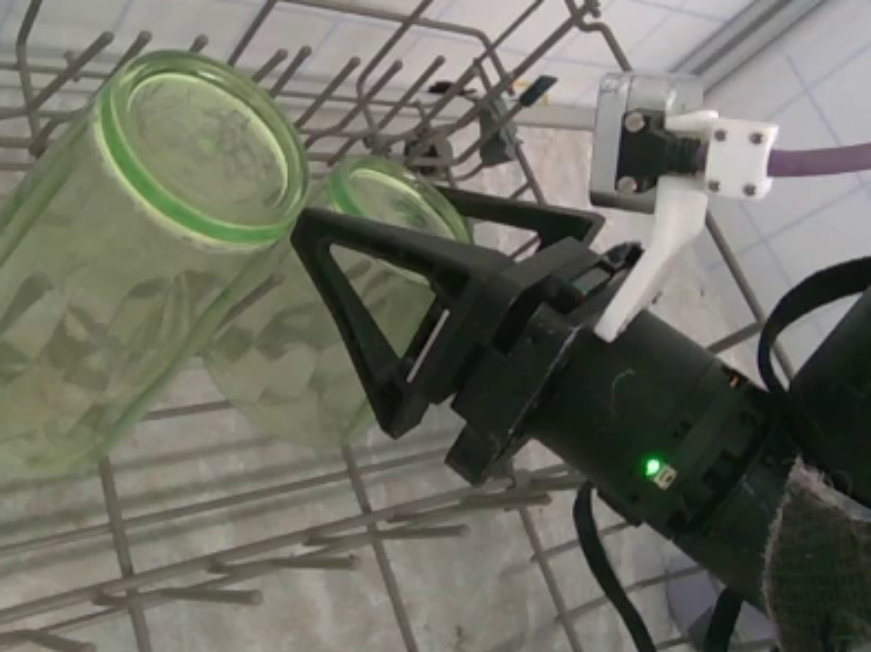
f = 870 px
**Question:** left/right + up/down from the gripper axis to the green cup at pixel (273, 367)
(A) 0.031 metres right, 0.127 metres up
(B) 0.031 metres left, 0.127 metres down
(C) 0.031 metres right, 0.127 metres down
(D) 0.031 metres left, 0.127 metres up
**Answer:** (B)

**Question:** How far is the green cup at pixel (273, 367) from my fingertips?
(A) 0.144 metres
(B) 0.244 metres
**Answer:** (B)

